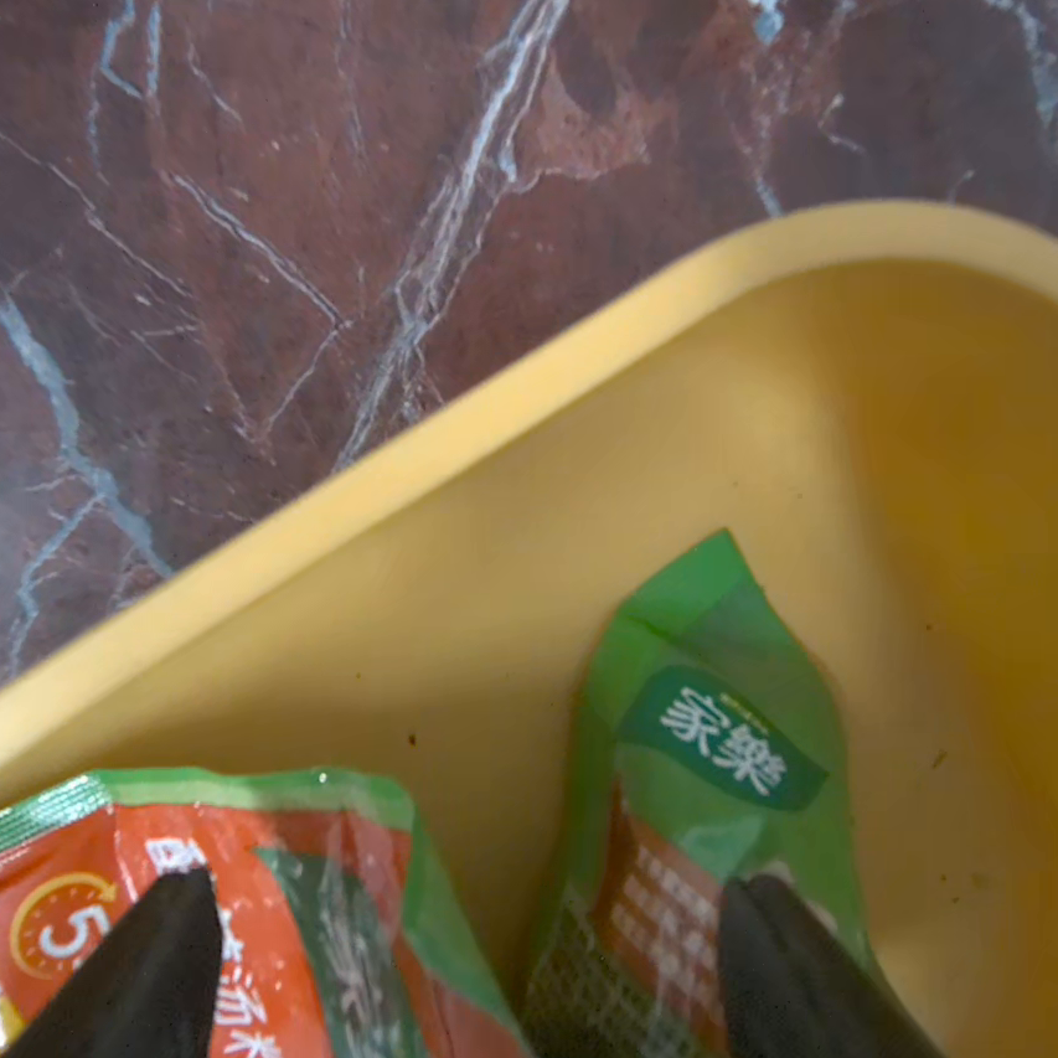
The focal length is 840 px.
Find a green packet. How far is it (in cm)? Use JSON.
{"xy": [708, 742], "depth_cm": 12.9}
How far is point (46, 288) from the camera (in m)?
0.135
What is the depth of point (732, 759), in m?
0.127
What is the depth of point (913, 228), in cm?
8.5
